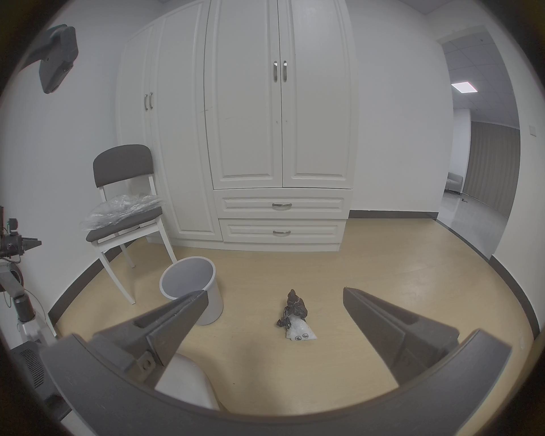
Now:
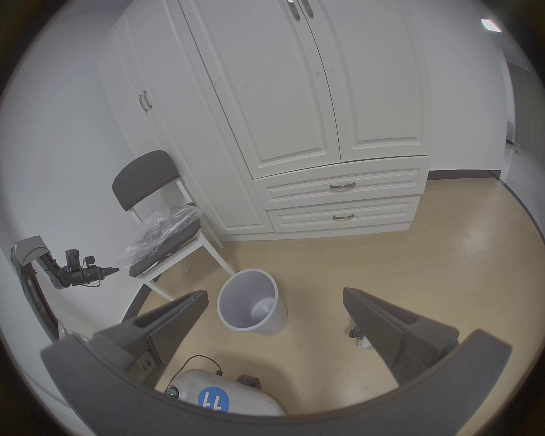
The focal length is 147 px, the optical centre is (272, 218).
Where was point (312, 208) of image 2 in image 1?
[257, 222]
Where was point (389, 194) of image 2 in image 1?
[318, 217]
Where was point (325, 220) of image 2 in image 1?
[266, 235]
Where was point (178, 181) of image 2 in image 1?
[150, 177]
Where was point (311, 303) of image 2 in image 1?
[246, 300]
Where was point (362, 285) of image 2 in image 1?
[293, 288]
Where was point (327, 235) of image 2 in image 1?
[268, 250]
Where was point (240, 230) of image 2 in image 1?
[192, 235]
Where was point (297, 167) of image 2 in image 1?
[249, 185]
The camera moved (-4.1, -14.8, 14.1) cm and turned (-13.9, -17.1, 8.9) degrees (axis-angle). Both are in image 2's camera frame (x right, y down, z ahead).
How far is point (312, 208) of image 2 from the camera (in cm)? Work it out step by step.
Same point in image 1: (257, 222)
Lens distortion: small
Without the rotation = (257, 222) rotated by (13.9, 17.1, -8.9) degrees = (299, 184)
Parallax in y = 184 - 208 = -24 px
Pixels from centre = 184 - 218 = -34 px
Depth = (focal length × move down - pixels from centre × move ahead) / parallax = (147 × (-14.8) - (-34) × 14.1) / (-24) = (-2175.6 - (-479.4)) / (-24) = -1696.2 / (-24) = 70.7 cm
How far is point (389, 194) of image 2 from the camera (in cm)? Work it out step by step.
Same point in image 1: (318, 217)
Lens distortion: too large to triangulate
Estimated depth ≈ 54.6 cm
